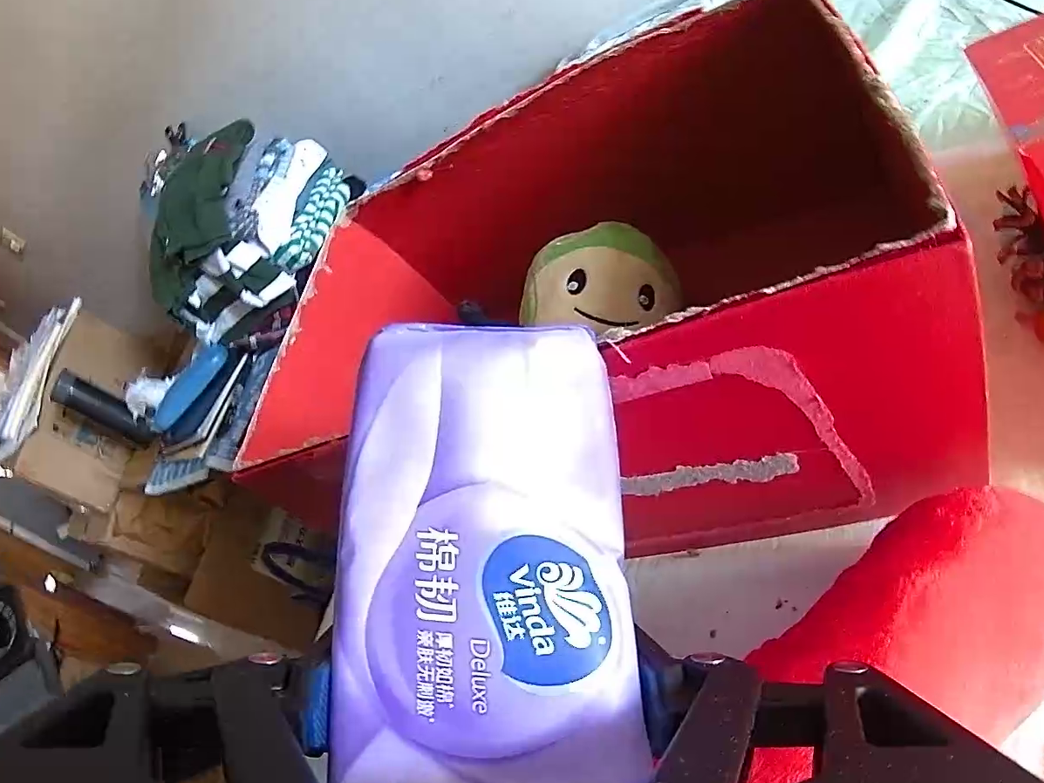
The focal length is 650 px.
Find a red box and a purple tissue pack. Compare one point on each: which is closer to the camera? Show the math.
Red box: at (792, 425), depth: about 15.7 cm
Purple tissue pack: at (477, 511), depth: about 10.3 cm
Depths: 10.3 < 15.7
Closer: purple tissue pack
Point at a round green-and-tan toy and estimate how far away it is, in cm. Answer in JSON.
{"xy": [604, 276], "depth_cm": 25.7}
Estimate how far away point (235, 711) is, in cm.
7.3
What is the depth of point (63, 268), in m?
1.27
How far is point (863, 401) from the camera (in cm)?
14.2
